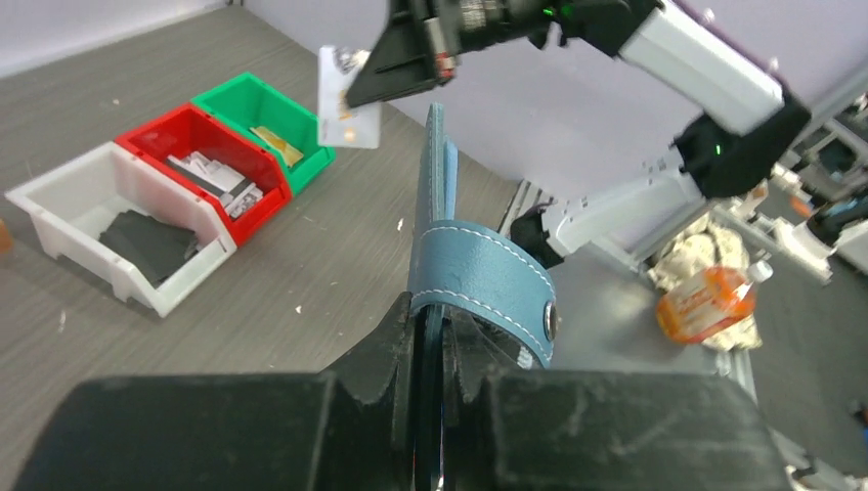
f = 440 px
I need the 3D location of the thin credit card in the camera's coordinate frame (x right, y down, z forward). What is it in inches?
Answer: [-3.0, -4.3, 15.4]
